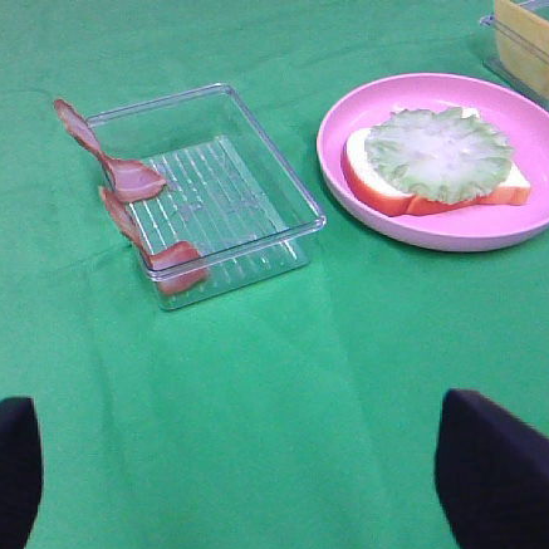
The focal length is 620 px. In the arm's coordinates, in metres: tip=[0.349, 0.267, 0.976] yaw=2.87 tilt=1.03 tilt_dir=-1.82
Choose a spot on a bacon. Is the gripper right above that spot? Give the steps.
Bacon: pixel (136, 182)
Spot straight below the gripper: below the picture
Error right in the picture ≈ -0.090 m
Error up in the picture ≈ 0.340 m
Picture right, in the arm's axes = (cos(yaw), sin(yaw)) = (cos(2.87), sin(2.87)) = (-0.963, 0.268)
Picture up, in the arm's axes = (-sin(yaw), cos(yaw)) = (-0.268, -0.963)
Move = error right · picture right + error up · picture up = -0.090 · (-0.963, 0.268) + 0.340 · (-0.268, -0.963) = (-0.004, -0.352) m
Goal = tip + move = (0.349, 0.267) + (-0.004, -0.352) = (0.345, -0.085) m
Distance to move = √((-0.004)² + (-0.352)²) = 0.352 m
Lined up (within 0.02 m)? 0.352 ≥ 0.02, so no
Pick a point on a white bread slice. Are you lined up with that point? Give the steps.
White bread slice: pixel (371, 189)
Spot straight below the gripper: below the picture
Error right in the picture ≈ 0.104 m
Error up in the picture ≈ 0.310 m
Picture right, in the arm's axes = (cos(yaw), sin(yaw)) = (cos(2.87), sin(2.87)) = (-0.963, 0.268)
Picture up, in the arm's axes = (-sin(yaw), cos(yaw)) = (-0.268, -0.963)
Move = error right · picture right + error up · picture up = 0.104 · (-0.963, 0.268) + 0.310 · (-0.268, -0.963) = (-0.183, -0.271) m
Goal = tip + move = (0.349, 0.267) + (-0.183, -0.271) = (0.166, -0.004) m
Distance to move = √((-0.183)² + (-0.271)²) = 0.327 m
Lined up (within 0.02 m)? 0.327 ≥ 0.02, so no
